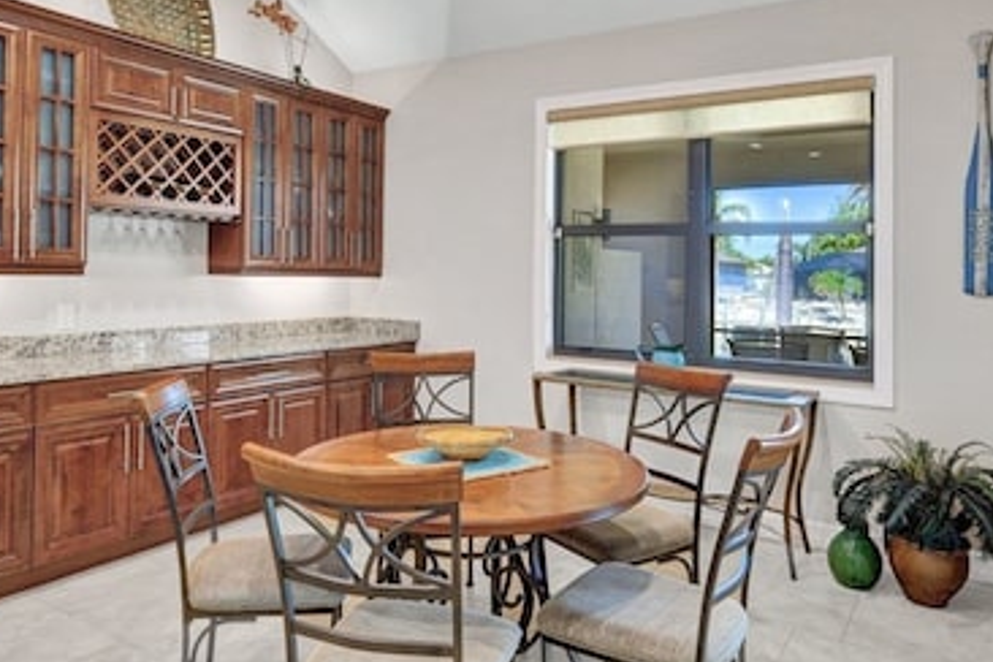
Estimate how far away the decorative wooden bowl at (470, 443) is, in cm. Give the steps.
Edges: (420, 438), (511, 438)
Actual span ≈ 28.7 cm
Span in pixels = 511 - 420 = 91 px
Focal length ≈ 780 px
Distance = focal length · actual span / span in pixels = 780 · 28.7 / 91 = 246.0 cm
